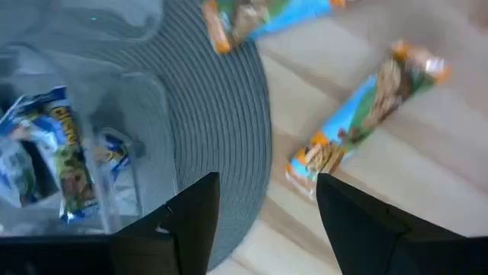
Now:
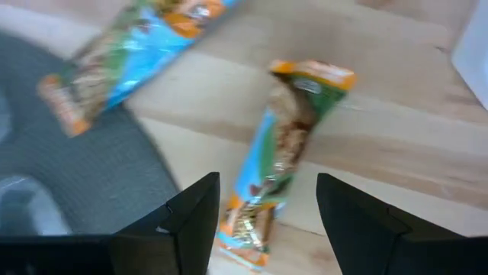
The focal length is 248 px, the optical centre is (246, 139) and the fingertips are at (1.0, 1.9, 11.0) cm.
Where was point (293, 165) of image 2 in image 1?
[378, 123]
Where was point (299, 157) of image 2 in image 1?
[385, 118]
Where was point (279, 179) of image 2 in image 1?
[363, 131]
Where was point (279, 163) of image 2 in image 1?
[370, 118]
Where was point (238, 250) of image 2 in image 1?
[301, 179]
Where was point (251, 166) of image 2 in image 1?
[345, 115]
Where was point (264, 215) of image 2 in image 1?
[336, 157]
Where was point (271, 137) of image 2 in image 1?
[371, 96]
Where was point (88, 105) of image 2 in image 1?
[236, 31]
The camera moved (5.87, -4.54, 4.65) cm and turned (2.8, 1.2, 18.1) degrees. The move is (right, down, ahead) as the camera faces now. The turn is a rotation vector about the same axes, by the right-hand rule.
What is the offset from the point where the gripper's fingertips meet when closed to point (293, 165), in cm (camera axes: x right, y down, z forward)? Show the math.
Same point in image 1: (378, 123)
Lens distortion: small
Corrected for the turn = (378, 123) rotated by (-2.8, -1.2, -18.1) degrees = (361, 96)
Shift in y = 96 - 165 = -69 px
Pixels from centre = 96 - 139 = -43 px
Depth = (focal length × move down - pixels from centre × move ahead) / shift = (248 × (-4.54) - (-43) × 4.65) / (-69) = (-1125.92 - (-199.95)) / (-69) = -925.97 / (-69) = 13.4 cm
Right of the camera = (x - centre x) × depth / focal length = (293 - 246) × 13.4 / 248 = 2.5 cm
Down from the camera = (y - centre y) × depth / focal length = (165 - 139) × 13.4 / 248 = 1.4 cm
From the fingertips = (right, down, depth) - fingertips = (2.5, 1.4, 13.4) - (1.0, 1.9, 11.0) = (1.5, -0.5, 2.4) cm
Between the fingers? no
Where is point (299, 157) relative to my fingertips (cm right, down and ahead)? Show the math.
Same point in image 1: (385, 118)
Lens distortion: small
Corrected for the turn = (385, 118) rotated by (-2.8, -1.2, -18.1) degrees = (366, 90)
Shift in x = 366 - 299 = 67 px
Pixels from centre = 366 - 246 = 120 px
Depth = (focal length × move right - pixels from centre × move ahead) / shift = (248 × 5.87 - 120 × 4.65) / 67 = (1455.76 - 558) / 67 = 897.76 / 67 = 13.4 cm
Right of the camera = (x - centre x) × depth / focal length = (299 - 246) × 13.4 / 248 = 2.9 cm
Down from the camera = (y - centre y) × depth / focal length = (157 - 139) × 13.4 / 248 = 1.0 cm
From the fingertips = (right, down, depth) - fingertips = (2.9, 1.0, 13.4) - (1.0, 1.9, 11.0) = (1.9, -0.9, 2.4) cm
Between the fingers? no
